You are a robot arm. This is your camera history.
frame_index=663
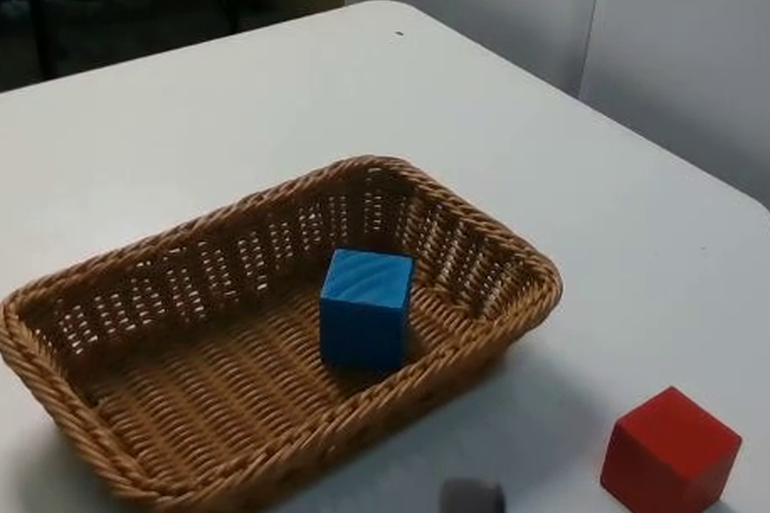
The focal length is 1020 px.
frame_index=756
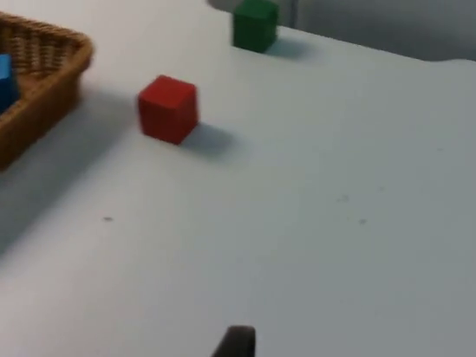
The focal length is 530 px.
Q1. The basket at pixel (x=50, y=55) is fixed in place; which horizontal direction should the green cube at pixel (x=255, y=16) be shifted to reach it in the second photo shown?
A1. left

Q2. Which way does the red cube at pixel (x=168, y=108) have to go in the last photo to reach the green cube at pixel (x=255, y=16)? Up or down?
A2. up

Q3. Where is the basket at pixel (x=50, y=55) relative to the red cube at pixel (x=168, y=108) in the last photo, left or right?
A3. left

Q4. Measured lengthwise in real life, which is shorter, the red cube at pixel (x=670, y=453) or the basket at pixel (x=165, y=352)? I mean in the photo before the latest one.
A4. red cube

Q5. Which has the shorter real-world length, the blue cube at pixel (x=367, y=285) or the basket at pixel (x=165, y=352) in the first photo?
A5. blue cube

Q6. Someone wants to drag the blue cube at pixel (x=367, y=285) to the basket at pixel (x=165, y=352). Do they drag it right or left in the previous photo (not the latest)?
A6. left

